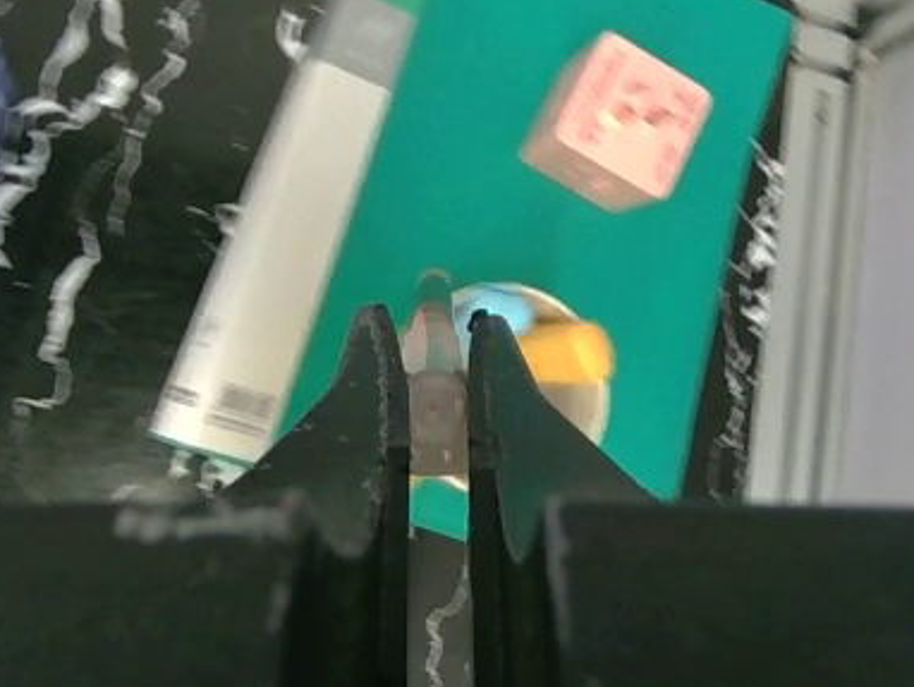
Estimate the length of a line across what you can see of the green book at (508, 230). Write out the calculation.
Real size: about 24.6 cm
Opposite edges: (270, 137), (713, 311)
Apparent size = sqrt((713 - 270)^2 + (311 - 137)^2) = 476 px
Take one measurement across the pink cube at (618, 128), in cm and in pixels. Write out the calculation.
Real size: about 7.4 cm
Opposite edges: (581, 192), (659, 60)
Apparent size = sqrt((659 - 581)^2 + (192 - 60)^2) = 153 px
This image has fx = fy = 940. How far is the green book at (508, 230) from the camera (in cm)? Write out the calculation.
Depth = focal length * real size / apparent size = 940 * 24.6 / 476 = 48.6 cm
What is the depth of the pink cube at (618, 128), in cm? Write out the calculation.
Depth = focal length * real size / apparent size = 940 * 7.4 / 153 = 45.5 cm
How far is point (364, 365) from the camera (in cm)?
11.8
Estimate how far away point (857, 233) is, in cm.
55.1
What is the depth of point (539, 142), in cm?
45.2
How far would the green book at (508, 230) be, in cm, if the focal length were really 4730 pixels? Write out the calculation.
Depth = focal length * real size / apparent size = 4730 * 24.6 / 476 = 244.4 cm
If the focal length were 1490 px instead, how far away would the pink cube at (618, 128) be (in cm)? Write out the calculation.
Depth = focal length * real size / apparent size = 1490 * 7.4 / 153 = 72.1 cm
